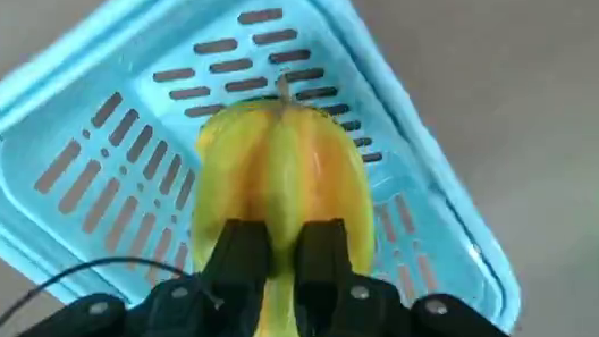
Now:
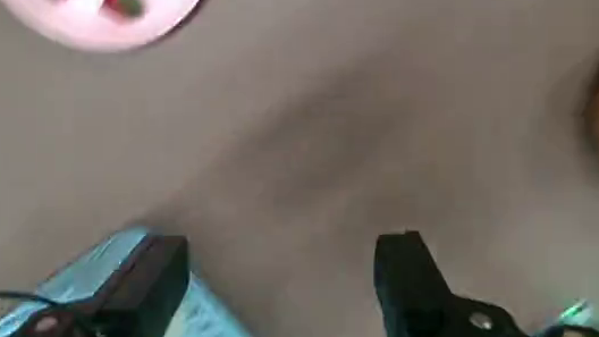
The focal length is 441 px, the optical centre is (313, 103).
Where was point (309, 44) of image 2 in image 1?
out of view
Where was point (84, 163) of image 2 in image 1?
out of view
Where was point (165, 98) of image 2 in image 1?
out of view
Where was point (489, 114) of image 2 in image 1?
out of view
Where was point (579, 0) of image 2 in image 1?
out of view
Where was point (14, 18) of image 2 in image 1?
out of view
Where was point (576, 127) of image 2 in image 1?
out of view
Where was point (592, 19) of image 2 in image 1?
out of view
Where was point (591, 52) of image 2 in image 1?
out of view
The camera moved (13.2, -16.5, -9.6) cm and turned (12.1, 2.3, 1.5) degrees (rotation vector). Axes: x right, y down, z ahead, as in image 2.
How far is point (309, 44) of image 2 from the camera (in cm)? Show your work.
Match in image 1: out of view, so can't triangulate
Depth by eye ≈ 43.6 cm
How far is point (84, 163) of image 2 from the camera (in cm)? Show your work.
Match in image 1: out of view, so can't triangulate
Depth by eye ≈ 44.0 cm
